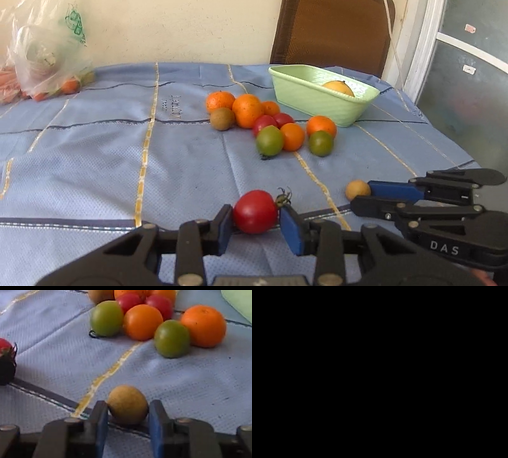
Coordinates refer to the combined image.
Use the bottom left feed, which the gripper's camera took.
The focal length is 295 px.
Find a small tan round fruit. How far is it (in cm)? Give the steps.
Location: (128, 404)
Edges: (120, 385), (135, 425)
Span in pixels = √((135 - 120)² + (425 - 385)²) = 43 px
True span ≈ 2.3 cm
Depth = focal length · true span / span in pixels = 295 · 2.3 / 43 = 15.8 cm
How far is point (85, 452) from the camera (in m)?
0.090
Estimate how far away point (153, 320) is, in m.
0.242
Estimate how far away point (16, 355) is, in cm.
22.9
